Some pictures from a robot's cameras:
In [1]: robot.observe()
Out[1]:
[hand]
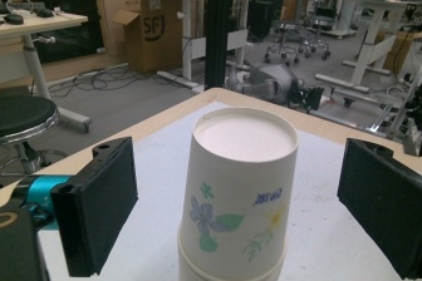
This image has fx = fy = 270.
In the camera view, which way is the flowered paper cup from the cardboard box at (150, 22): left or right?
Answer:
Right.
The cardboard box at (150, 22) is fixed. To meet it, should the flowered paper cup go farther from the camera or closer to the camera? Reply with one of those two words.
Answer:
Farther.
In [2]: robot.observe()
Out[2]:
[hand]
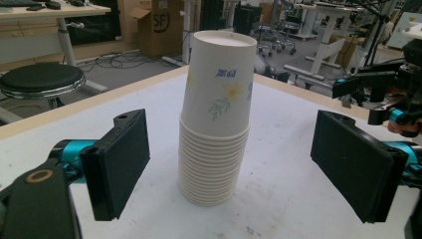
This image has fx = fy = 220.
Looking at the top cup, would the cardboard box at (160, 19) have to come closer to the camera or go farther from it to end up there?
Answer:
Closer.
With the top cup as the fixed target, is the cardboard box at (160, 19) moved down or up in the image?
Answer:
Down.
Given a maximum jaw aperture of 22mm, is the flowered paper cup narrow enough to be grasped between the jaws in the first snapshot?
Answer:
No.
